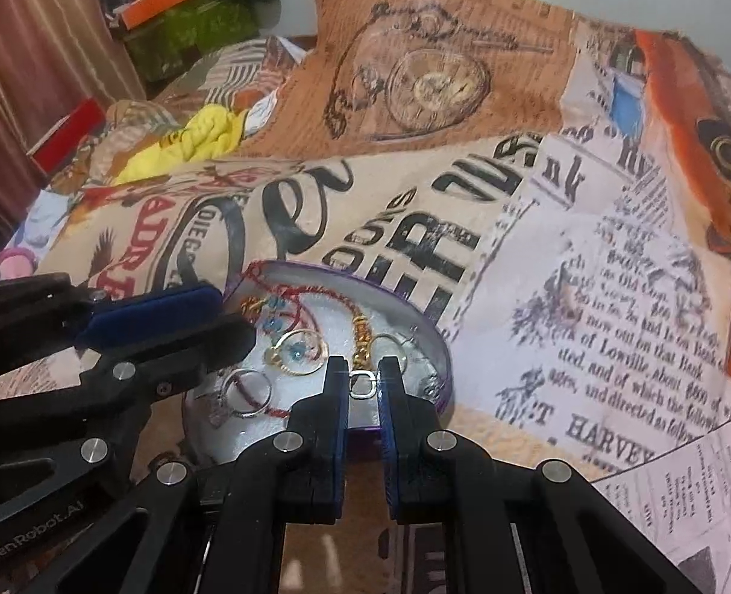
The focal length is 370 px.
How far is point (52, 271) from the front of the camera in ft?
0.83

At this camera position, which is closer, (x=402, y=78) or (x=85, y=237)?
(x=85, y=237)

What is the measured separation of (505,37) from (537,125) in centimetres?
18.8

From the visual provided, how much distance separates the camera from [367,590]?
10.6cm

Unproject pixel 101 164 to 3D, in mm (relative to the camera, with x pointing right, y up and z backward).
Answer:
(-586, 288, -635)

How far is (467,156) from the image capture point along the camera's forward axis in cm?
22.6

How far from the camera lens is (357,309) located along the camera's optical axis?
0.15m

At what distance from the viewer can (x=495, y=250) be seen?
0.18 meters

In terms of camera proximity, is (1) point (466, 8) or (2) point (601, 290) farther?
(1) point (466, 8)

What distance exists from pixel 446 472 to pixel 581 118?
336mm

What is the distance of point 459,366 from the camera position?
0.519 ft

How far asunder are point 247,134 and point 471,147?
387 millimetres

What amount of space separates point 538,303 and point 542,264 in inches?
0.86

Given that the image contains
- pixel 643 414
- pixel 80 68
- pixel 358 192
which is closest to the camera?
pixel 643 414

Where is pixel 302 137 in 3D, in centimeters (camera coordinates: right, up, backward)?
(-8.1, 20.6, -44.5)

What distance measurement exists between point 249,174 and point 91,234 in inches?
6.56

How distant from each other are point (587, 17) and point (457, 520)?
29.56 inches

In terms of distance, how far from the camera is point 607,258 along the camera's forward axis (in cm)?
16.5

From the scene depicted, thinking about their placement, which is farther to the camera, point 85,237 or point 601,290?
point 85,237

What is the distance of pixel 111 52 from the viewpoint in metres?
1.11

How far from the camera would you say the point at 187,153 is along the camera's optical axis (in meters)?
0.45

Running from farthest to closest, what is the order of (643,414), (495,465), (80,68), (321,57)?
(80,68)
(321,57)
(643,414)
(495,465)

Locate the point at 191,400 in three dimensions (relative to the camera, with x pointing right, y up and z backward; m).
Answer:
(-0.066, -0.040, -0.127)
